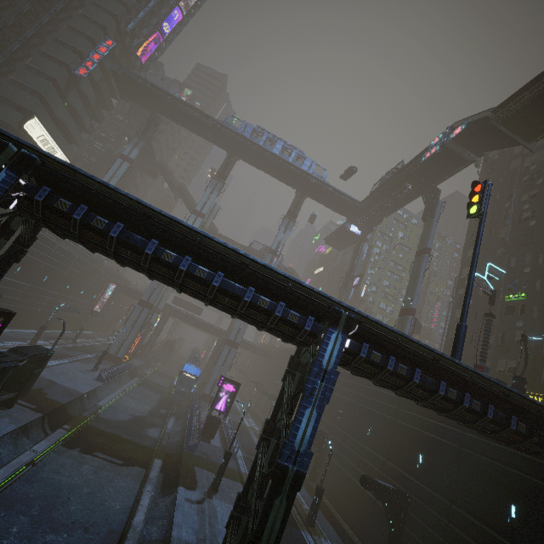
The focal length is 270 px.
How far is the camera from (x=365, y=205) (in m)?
49.6

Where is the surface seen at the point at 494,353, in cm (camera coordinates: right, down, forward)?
(2277, 831, 2786)

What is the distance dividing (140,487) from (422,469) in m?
18.9

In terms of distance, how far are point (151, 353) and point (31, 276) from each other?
34533 millimetres

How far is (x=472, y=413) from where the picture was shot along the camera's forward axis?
12.3 m

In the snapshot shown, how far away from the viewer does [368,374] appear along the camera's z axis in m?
11.9

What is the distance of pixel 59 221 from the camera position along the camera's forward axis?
32.0ft

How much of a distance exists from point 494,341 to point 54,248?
52571 mm

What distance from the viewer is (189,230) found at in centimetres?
1040

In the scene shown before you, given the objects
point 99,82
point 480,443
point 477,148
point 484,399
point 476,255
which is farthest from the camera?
point 99,82

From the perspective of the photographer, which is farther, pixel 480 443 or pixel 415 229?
pixel 415 229

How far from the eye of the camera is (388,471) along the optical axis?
21.0 m

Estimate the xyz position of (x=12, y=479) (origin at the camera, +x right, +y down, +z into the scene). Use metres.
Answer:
(-12.63, 10.11, 13.23)

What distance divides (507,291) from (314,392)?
101 ft

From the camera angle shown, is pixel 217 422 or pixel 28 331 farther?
pixel 28 331

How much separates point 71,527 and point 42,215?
14.0 m

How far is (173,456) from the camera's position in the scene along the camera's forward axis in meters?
22.4

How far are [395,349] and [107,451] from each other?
69.6 feet

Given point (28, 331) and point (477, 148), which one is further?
point (28, 331)

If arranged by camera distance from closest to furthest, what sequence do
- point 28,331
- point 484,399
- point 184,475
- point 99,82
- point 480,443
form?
point 484,399, point 480,443, point 184,475, point 28,331, point 99,82

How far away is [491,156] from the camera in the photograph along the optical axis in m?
42.0

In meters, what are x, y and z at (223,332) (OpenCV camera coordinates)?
(-11.14, 14.10, 63.09)

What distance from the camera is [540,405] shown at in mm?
12367
